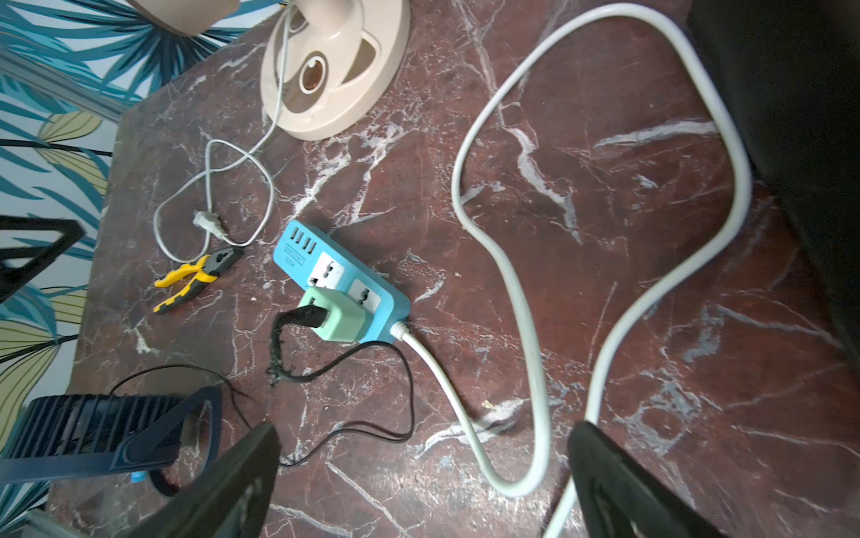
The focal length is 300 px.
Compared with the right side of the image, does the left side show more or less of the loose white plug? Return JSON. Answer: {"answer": "more"}
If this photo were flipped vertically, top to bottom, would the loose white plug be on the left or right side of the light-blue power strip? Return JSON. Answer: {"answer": "left"}
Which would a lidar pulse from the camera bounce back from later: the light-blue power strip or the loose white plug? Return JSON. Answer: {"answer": "the loose white plug"}
